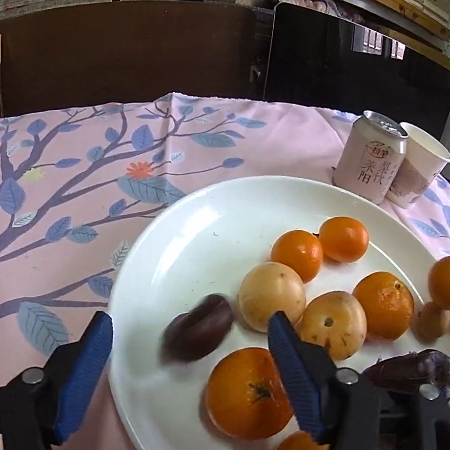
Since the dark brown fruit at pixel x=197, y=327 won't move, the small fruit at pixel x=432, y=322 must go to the left in the image to meet it.
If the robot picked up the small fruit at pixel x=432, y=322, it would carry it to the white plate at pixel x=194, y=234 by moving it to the left in the frame.
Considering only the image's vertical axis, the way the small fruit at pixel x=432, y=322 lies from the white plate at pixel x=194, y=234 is down.
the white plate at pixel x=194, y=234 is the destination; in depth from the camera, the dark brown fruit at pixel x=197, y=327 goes farther
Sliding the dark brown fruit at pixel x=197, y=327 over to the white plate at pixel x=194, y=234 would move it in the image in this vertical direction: up.
